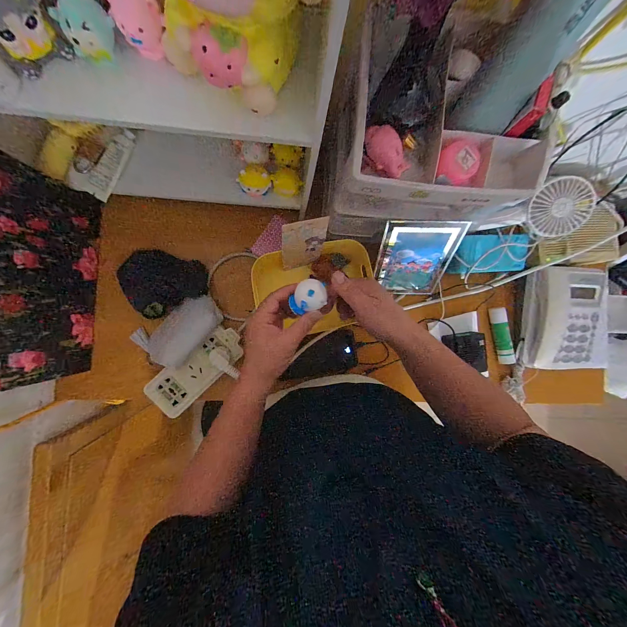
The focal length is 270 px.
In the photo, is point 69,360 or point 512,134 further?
point 69,360

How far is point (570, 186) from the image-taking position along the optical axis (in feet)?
1.414

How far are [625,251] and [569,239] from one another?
12.8 cm

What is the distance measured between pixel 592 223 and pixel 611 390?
0.827 meters

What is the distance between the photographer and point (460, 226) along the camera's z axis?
40.9cm

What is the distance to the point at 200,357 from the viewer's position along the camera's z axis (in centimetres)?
46.2

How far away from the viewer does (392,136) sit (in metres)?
0.283

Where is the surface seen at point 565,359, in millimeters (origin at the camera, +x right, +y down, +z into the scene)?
(522, 96, 551)

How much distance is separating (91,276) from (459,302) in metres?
0.707

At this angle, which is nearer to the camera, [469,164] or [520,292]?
[469,164]

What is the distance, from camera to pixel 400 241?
1.441 ft

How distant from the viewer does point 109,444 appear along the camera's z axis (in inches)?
23.29

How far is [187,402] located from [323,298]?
321mm

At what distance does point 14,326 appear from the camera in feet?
1.132

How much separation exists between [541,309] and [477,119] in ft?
1.268

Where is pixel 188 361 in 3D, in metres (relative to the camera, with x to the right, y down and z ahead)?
(-0.215, 0.082, 0.459)

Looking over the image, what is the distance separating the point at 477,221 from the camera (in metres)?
0.419

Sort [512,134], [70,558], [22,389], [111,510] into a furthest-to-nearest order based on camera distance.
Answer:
[111,510] > [70,558] > [22,389] > [512,134]

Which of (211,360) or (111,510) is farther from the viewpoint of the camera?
(111,510)

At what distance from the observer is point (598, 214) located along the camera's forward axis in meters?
0.508

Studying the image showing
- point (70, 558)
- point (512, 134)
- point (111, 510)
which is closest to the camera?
point (512, 134)

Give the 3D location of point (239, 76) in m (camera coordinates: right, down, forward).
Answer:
(-0.065, -0.208, 0.233)

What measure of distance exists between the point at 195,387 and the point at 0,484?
0.945ft
